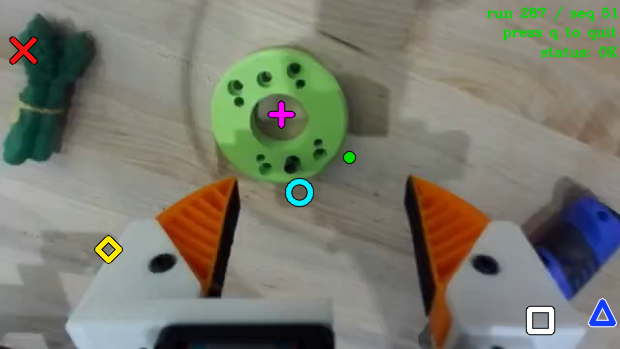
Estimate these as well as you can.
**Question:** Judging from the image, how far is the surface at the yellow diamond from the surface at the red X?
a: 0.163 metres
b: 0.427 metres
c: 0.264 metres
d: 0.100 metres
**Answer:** a: 0.163 metres

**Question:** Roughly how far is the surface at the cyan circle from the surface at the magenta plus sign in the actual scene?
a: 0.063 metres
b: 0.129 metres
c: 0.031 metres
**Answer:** a: 0.063 metres

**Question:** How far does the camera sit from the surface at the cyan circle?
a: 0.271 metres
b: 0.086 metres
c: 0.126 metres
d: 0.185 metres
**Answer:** a: 0.271 metres

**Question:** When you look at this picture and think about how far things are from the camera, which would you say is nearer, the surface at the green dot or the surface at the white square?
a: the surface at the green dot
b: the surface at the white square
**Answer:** b: the surface at the white square

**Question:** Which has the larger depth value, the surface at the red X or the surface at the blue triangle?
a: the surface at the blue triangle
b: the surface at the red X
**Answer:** a: the surface at the blue triangle

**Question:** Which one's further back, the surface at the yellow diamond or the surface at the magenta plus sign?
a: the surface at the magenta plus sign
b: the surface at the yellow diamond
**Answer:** b: the surface at the yellow diamond

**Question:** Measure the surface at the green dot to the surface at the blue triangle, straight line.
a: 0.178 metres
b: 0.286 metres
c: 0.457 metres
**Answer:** b: 0.286 metres

